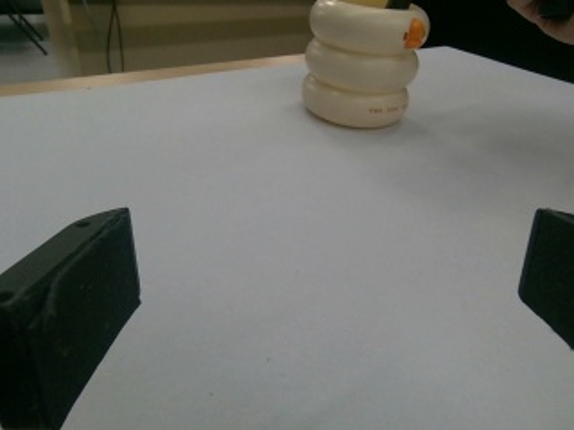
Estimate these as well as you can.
1. Camera distance of the point at (452, 219)?
253 mm
2. Give me the direct distance from the point at (381, 395) to the point at (86, 334).
118 mm
3. What distance separates the point at (564, 232) from the camera?
81 mm
4. Where along the depth axis is the point at (481, 117), counting from the camera?
412 mm
